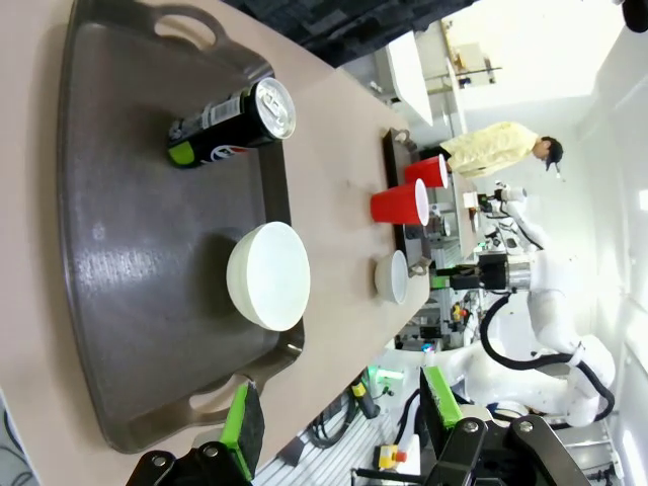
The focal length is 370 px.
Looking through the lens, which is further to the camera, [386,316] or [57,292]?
[386,316]

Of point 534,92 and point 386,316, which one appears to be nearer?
point 386,316

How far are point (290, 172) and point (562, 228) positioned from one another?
13.830 feet

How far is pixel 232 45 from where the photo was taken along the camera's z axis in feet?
1.260

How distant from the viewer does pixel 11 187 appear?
0.191 m

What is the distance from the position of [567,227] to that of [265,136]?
14.430ft

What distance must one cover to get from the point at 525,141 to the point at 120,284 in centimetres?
271.6

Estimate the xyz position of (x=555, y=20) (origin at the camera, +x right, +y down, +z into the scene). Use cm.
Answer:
(237.0, -228.0, 255.1)

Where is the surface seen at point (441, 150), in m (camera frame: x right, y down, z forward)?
(0.942, -0.753, 2.572)

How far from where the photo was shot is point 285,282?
1.285 feet

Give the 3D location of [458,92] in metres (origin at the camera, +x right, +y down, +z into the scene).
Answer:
(1.435, -1.600, 3.289)

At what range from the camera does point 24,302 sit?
20.0cm

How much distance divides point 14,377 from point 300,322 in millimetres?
341

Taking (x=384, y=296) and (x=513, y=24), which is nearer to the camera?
(x=384, y=296)

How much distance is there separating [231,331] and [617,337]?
455.3cm

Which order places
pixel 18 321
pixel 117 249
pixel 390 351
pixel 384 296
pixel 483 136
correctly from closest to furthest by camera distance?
pixel 18 321 → pixel 117 249 → pixel 384 296 → pixel 390 351 → pixel 483 136

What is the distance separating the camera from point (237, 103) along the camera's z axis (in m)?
0.272

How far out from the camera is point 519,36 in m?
2.860

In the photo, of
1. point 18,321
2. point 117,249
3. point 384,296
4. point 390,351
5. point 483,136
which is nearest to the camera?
point 18,321

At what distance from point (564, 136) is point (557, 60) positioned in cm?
90.0

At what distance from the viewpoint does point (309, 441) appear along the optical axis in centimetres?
76.9

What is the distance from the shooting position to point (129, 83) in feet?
0.932

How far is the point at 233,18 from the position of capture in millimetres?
423
